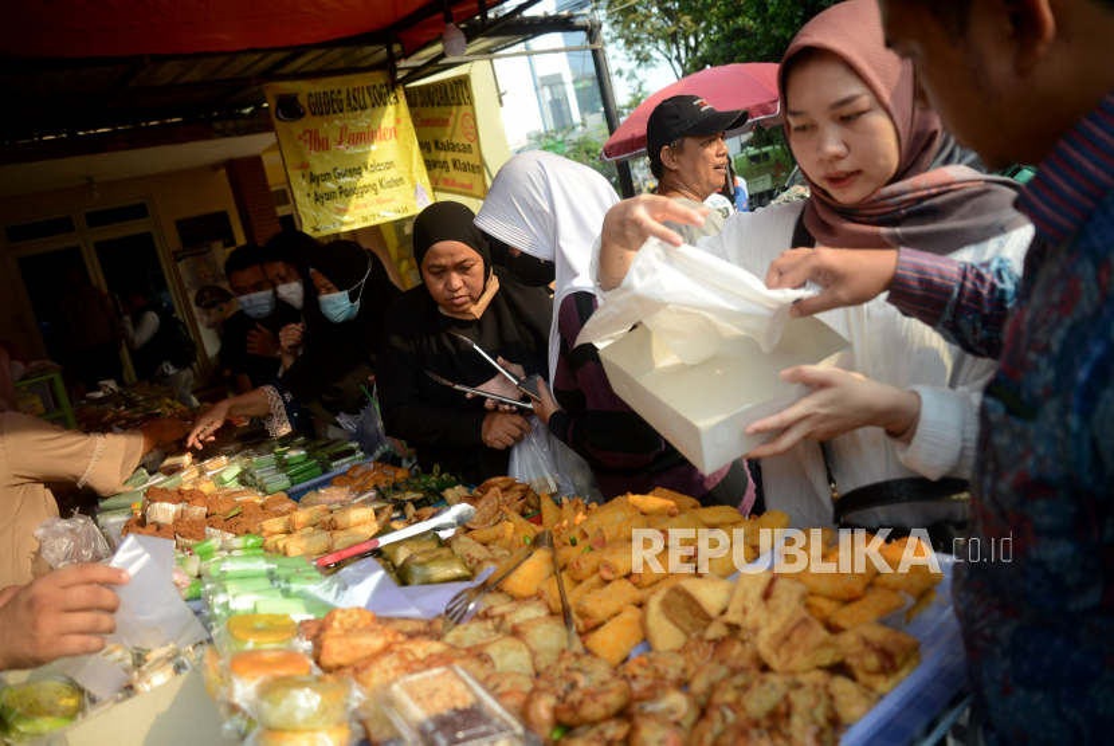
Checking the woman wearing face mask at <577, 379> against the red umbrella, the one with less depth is the woman wearing face mask.
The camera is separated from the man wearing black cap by 7.3 ft.
